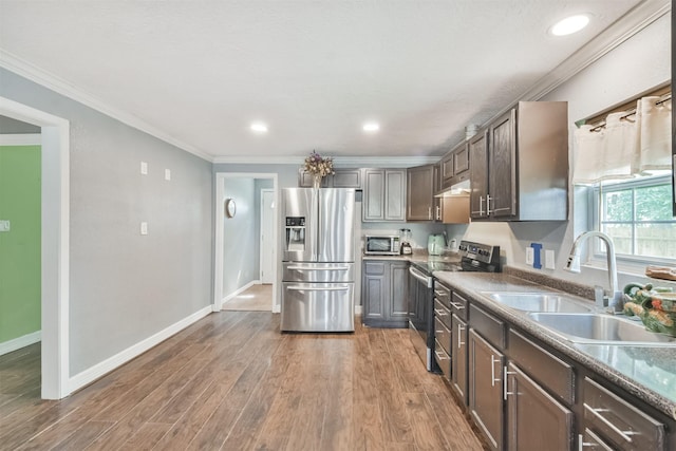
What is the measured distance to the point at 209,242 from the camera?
4.60 m

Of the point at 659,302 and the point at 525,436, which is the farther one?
the point at 525,436

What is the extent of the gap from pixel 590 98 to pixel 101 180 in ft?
12.0

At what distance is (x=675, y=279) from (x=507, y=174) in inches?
39.7

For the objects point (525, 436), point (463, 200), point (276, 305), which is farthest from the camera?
point (276, 305)

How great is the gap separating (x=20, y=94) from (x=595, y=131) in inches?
142

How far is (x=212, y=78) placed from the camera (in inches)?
84.2

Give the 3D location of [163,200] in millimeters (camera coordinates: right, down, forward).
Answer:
(-2015, -292, 3490)

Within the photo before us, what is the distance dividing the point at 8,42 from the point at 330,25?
6.17 feet

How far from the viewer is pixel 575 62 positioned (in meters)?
1.84

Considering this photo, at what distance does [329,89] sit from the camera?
2.28 metres

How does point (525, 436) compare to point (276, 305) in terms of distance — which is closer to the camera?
point (525, 436)

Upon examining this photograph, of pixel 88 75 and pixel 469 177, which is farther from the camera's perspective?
pixel 469 177

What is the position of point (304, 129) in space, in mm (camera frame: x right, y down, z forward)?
(-357, -1030, 3246)

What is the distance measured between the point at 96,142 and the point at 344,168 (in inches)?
112

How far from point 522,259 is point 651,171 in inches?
47.0

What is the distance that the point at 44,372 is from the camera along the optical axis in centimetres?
229

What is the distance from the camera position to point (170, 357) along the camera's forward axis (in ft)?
10.1

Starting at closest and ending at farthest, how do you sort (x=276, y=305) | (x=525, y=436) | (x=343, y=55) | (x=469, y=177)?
(x=525, y=436), (x=343, y=55), (x=469, y=177), (x=276, y=305)

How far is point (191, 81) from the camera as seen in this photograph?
7.18 ft

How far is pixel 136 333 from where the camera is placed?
121 inches

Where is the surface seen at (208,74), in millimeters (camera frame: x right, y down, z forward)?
(-888, -1036, 2078)

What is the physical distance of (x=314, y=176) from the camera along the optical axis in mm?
4059
